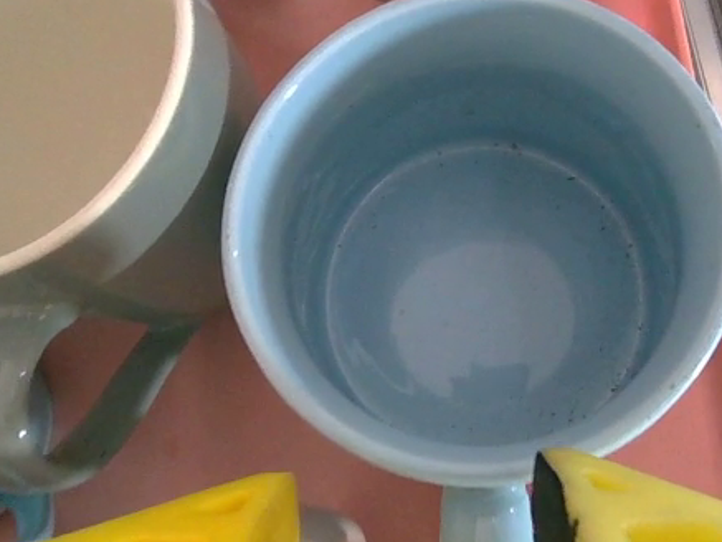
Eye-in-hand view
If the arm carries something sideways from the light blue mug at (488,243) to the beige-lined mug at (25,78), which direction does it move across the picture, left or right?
Left
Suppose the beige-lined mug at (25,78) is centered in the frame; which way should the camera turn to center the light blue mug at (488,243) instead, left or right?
Right
